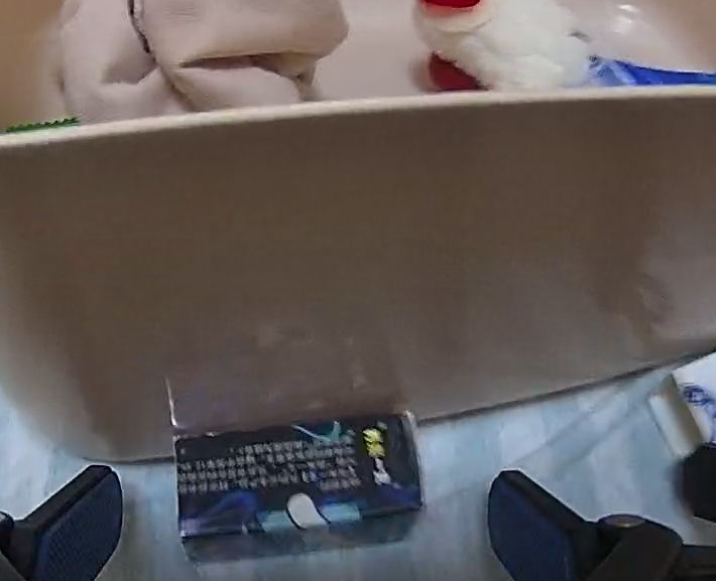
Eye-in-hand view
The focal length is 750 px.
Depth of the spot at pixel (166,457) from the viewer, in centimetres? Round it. 17 centimetres
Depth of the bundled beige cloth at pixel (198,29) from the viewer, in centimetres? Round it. 17 centimetres
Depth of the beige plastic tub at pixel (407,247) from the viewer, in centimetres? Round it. 11 centimetres
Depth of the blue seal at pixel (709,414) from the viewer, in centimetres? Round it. 18 centimetres
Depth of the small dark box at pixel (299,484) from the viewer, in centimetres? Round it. 15 centimetres
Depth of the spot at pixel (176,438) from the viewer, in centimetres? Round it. 15 centimetres
